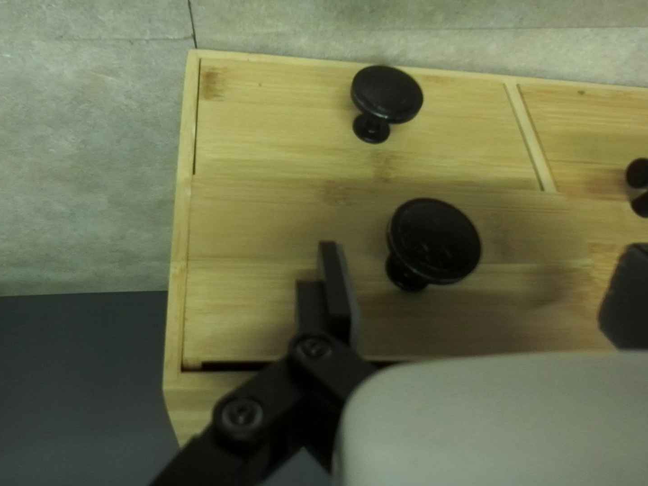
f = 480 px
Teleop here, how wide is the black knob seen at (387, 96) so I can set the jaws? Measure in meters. 0.029 meters
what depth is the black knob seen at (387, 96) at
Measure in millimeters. 198 millimeters
